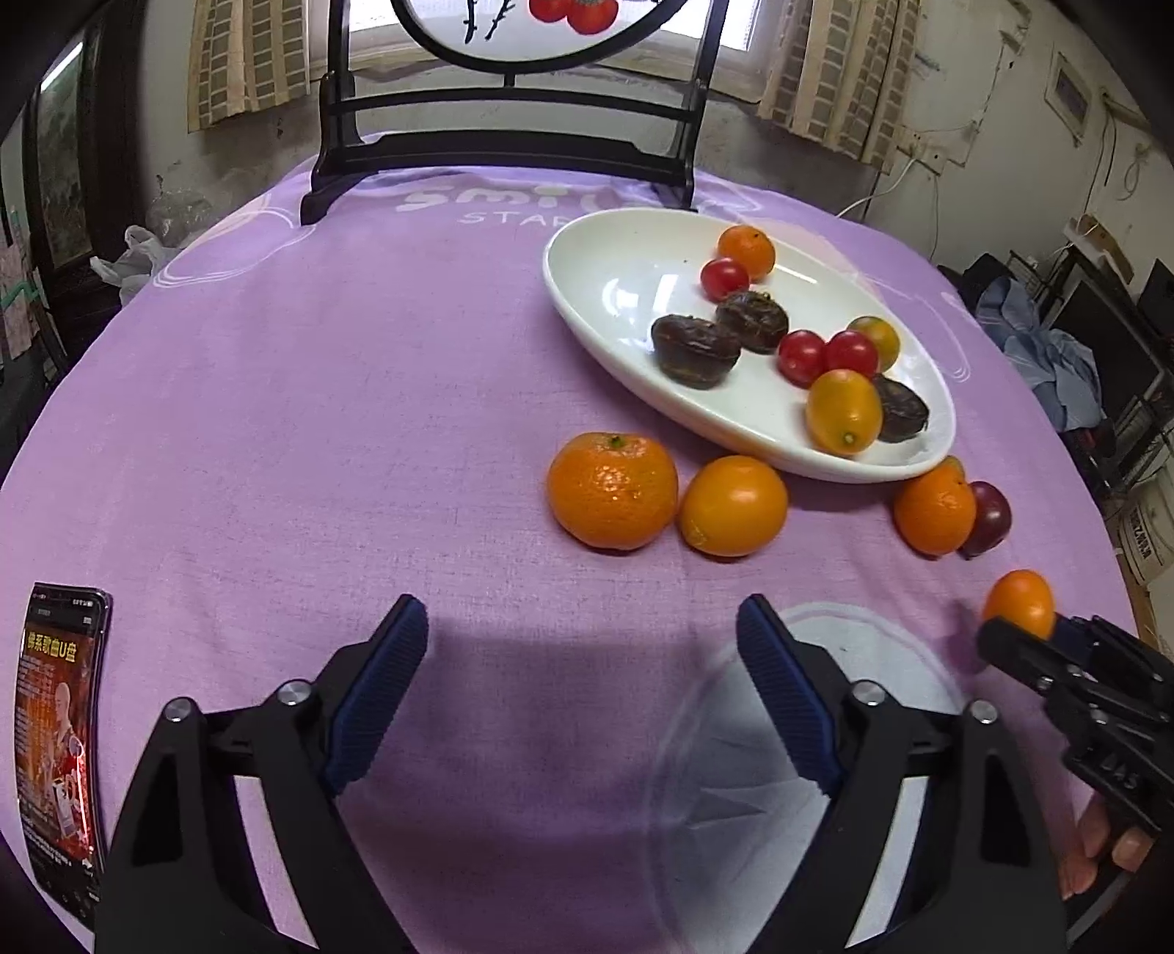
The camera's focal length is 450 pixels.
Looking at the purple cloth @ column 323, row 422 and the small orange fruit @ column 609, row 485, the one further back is the purple cloth.
